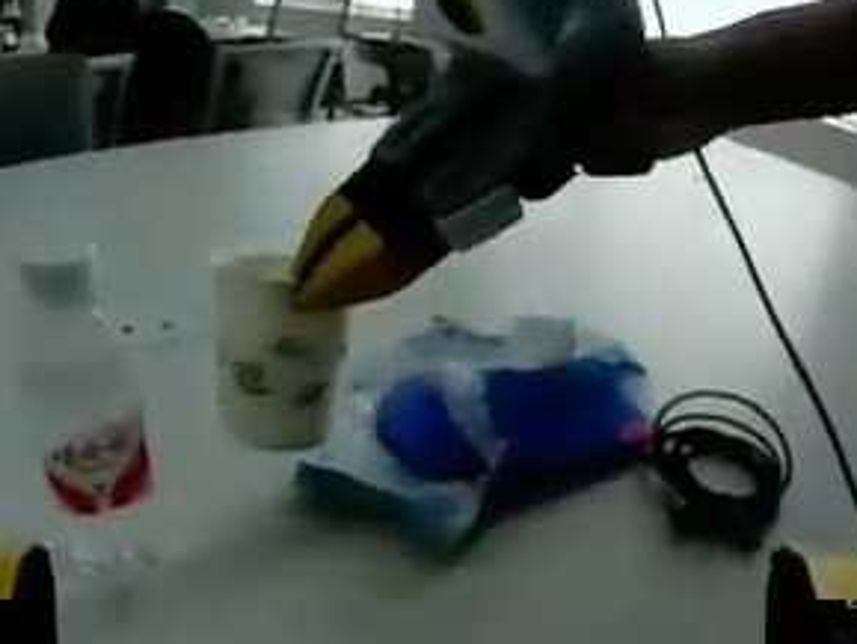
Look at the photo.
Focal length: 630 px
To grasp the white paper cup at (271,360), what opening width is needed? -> Approximately 5.9 cm
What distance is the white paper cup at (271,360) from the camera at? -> Approximately 27.2 cm
